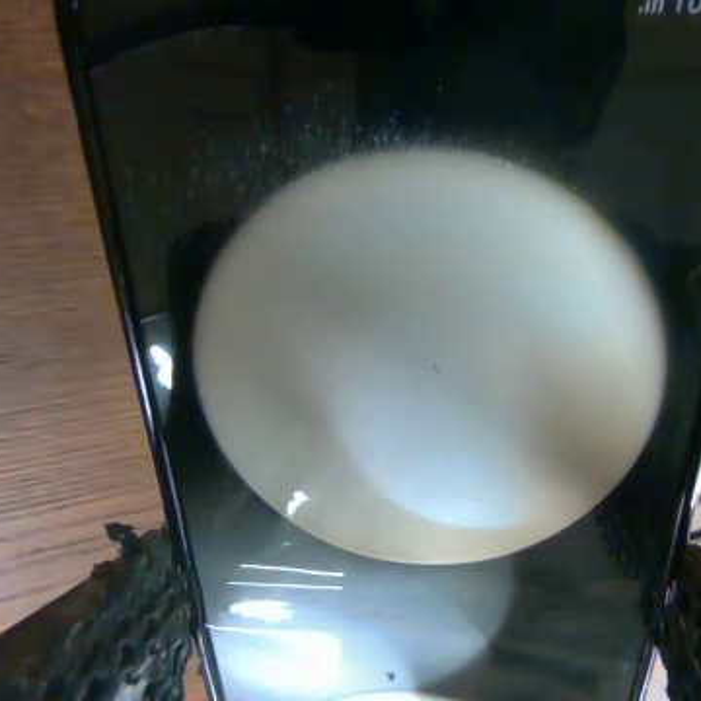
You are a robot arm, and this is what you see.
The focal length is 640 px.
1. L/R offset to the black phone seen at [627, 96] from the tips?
2.1 cm to the right
